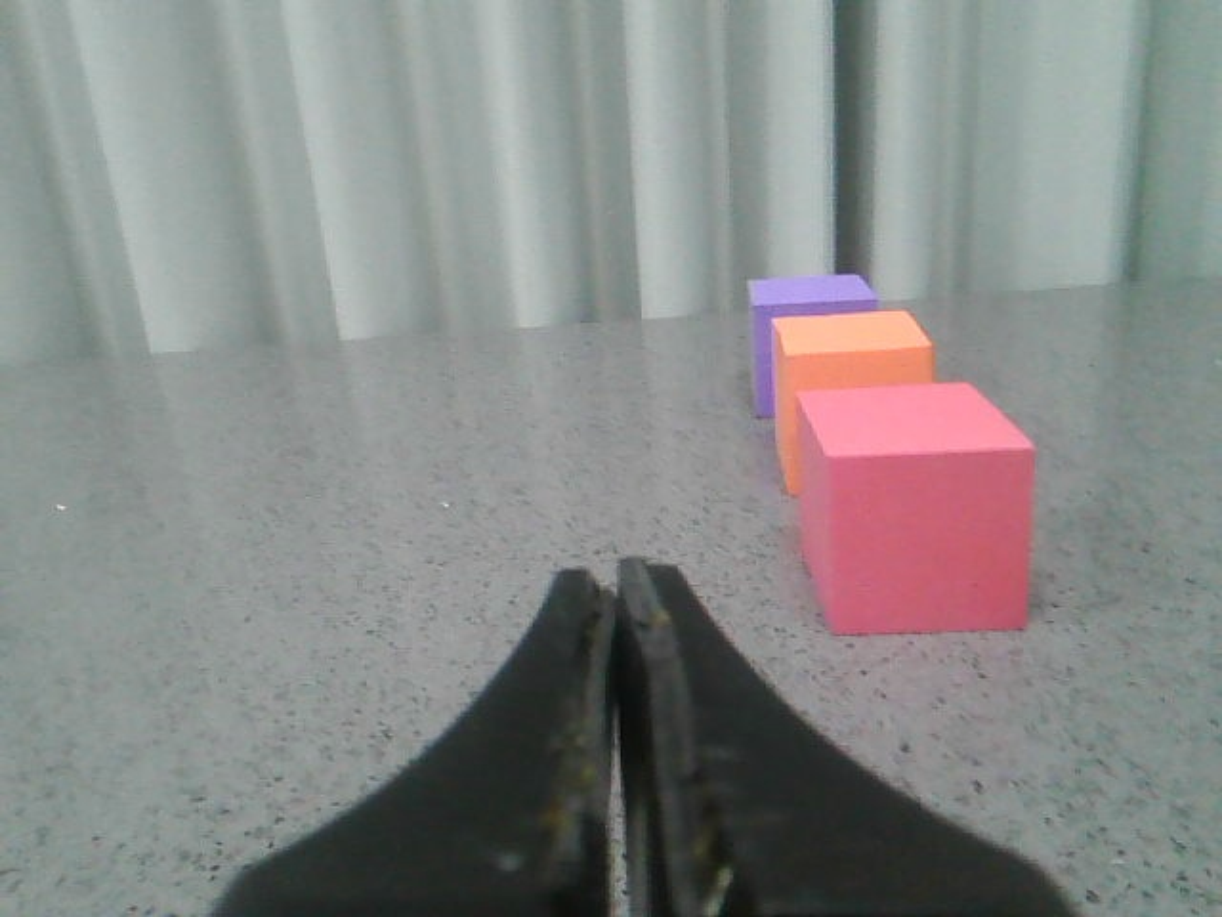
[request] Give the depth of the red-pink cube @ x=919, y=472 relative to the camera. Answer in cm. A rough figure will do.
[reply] 28
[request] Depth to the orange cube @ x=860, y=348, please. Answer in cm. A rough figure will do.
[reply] 38
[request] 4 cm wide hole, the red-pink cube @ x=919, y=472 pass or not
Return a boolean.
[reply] False
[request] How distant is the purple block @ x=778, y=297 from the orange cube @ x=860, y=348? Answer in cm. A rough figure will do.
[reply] 11
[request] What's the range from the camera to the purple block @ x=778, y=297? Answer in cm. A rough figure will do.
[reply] 48
